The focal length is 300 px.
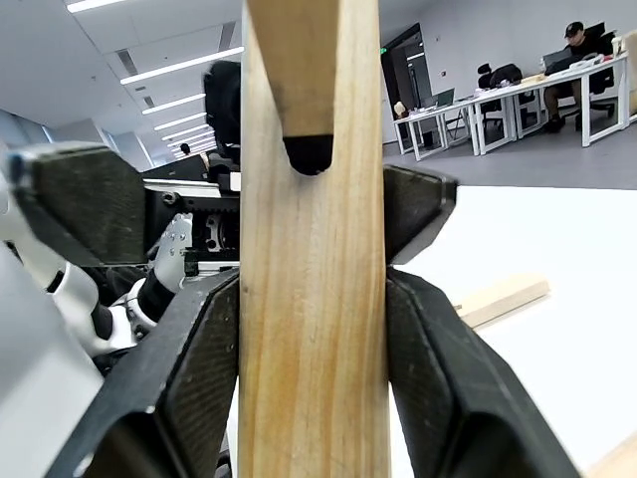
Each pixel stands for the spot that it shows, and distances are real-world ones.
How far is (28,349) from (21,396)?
0.105 ft

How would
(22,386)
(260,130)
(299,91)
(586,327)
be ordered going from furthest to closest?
(586,327)
(22,386)
(260,130)
(299,91)

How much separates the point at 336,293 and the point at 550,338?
304mm

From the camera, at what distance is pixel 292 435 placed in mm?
78

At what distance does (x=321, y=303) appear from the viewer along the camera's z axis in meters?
0.08

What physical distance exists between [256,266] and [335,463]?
5.5 cm

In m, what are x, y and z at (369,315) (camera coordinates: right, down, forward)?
(0.015, 0.015, 0.080)

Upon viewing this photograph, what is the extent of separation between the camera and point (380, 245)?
81 millimetres

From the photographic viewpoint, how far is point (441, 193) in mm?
76

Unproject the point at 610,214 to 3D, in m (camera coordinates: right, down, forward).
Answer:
(0.416, -0.063, 0.423)

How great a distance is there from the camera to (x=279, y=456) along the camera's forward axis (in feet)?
0.26

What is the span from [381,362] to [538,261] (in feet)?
1.36

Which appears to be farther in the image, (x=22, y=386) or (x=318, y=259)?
(x=22, y=386)

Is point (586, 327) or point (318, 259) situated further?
point (586, 327)

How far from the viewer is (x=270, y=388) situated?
0.08 m

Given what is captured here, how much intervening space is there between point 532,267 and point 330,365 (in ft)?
1.34

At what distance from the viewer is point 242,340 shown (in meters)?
0.08

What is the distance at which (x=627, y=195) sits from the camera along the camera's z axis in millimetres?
449

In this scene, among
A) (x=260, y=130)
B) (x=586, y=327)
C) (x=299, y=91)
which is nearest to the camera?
(x=299, y=91)

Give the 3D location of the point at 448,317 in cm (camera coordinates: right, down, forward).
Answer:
(2.8, 1.2, 6.4)

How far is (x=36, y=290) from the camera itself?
0.777 feet

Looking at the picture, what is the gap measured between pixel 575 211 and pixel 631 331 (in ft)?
0.91

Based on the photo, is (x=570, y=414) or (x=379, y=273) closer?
(x=379, y=273)
